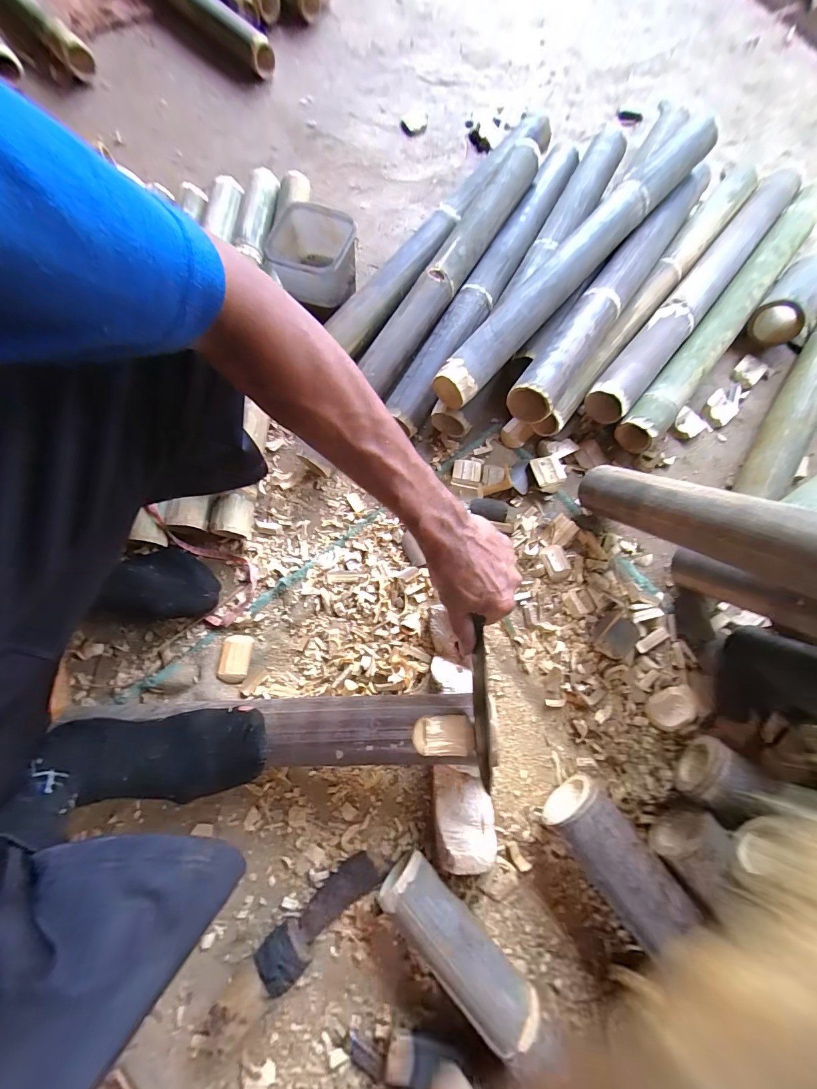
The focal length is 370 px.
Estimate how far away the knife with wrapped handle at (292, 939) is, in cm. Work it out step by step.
Edges: (370, 855), (202, 1052)
Actual size ≈ 30.0 cm
Size in pixels = √((370 − 202)² + (1052 − 855)²) = 259 px
Distance = focal length × actual size ÷ size in pixels = 370 × 30.0 ÷ 259 = 42.9 cm
